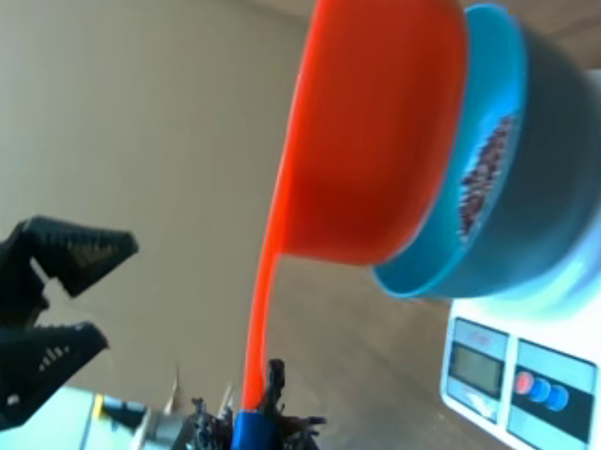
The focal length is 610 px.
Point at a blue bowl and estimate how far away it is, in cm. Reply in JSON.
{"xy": [527, 84], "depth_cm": 26.5}
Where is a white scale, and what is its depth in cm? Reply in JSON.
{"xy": [544, 350], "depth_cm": 33.0}
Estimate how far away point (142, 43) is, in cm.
101.6
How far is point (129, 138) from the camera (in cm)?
105.5
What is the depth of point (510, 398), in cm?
35.2
